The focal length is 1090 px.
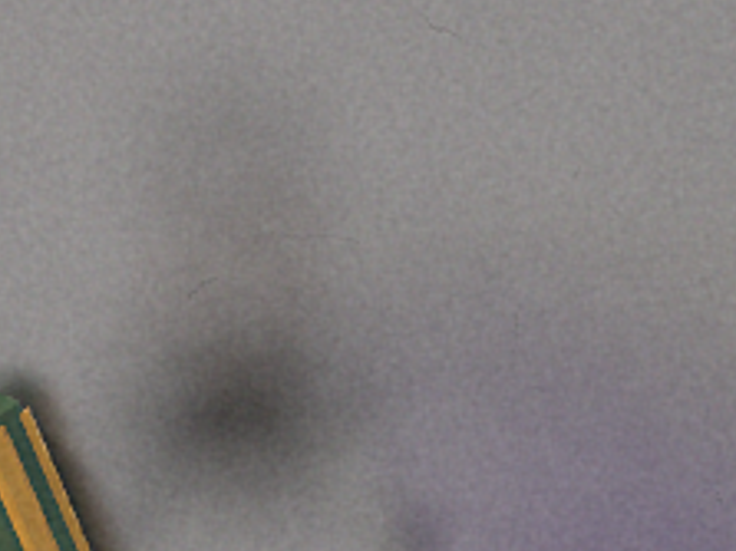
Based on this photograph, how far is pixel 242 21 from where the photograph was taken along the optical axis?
8.11 inches

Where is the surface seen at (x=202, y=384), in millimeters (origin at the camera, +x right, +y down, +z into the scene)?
(-33, 22, 212)

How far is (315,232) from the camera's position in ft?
0.694

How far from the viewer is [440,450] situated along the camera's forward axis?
0.719 feet

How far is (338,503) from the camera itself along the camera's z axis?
0.218 meters

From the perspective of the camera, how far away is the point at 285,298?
212 mm

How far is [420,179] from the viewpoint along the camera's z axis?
8.39 inches

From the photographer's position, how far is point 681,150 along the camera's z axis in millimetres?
219

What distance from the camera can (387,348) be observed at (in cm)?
21.6

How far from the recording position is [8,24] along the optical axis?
7.91 inches
